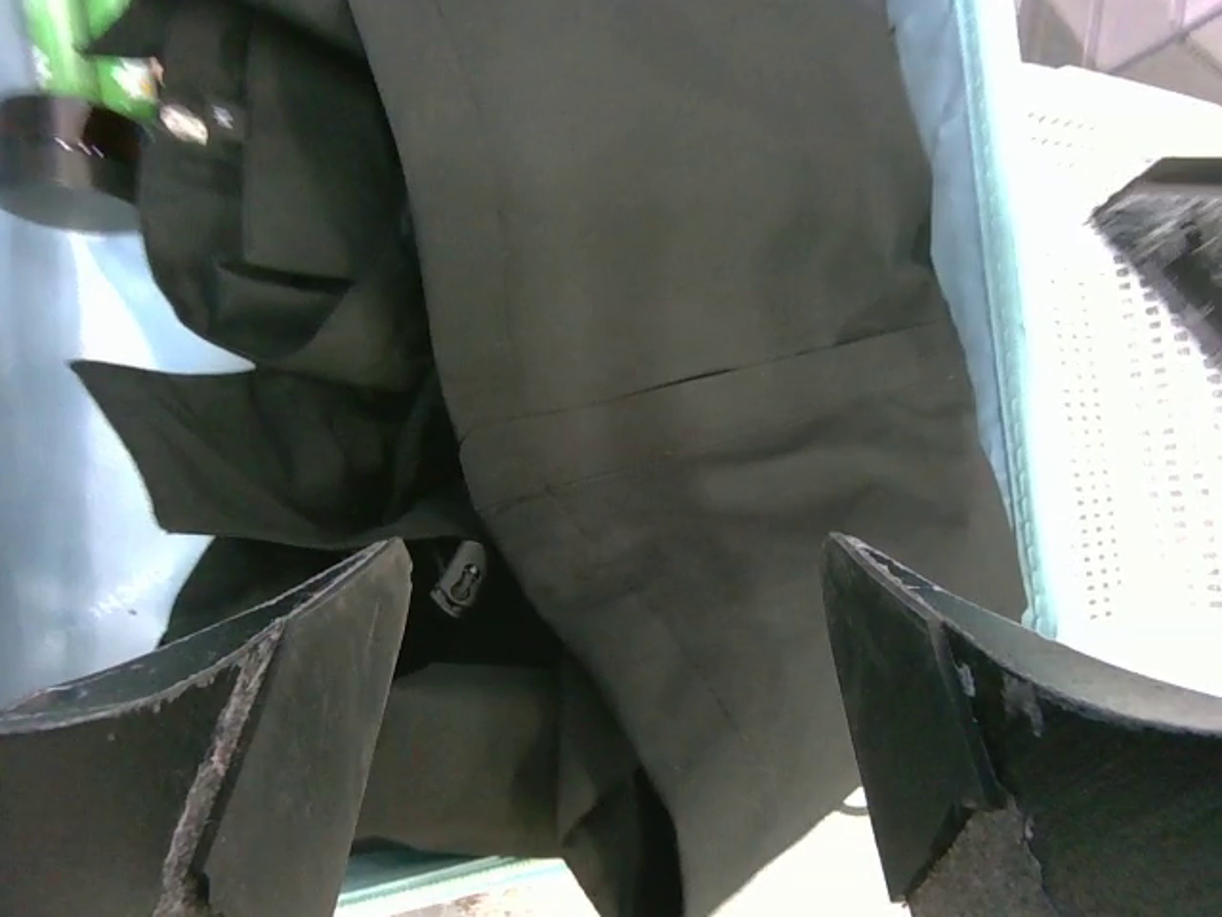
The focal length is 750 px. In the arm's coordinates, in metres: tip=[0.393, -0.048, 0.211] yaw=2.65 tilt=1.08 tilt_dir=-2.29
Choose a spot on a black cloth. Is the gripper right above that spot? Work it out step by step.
Black cloth: at (694, 342)
Where the gripper would land: (524, 562)
Gap right in the image ≈ 0.061 m
Gap up in the image ≈ 0.075 m
Image right, in the arm's axes = (cos(yaw), sin(yaw)) = (cos(2.65), sin(2.65)) = (-0.882, 0.472)
Image up, in the arm's axes = (-sin(yaw), cos(yaw)) = (-0.472, -0.882)
Move = gap right · image right + gap up · image up = 0.061 · (-0.882, 0.472) + 0.075 · (-0.472, -0.882) = (-0.089, -0.037) m
Target = tip + move = (0.393, -0.048) + (-0.089, -0.037) = (0.304, -0.085) m
Length of the move = √((-0.089)² + (-0.037)²) = 0.096 m
Lined up (within 0.02 m)? 0.096 ≥ 0.02, so no
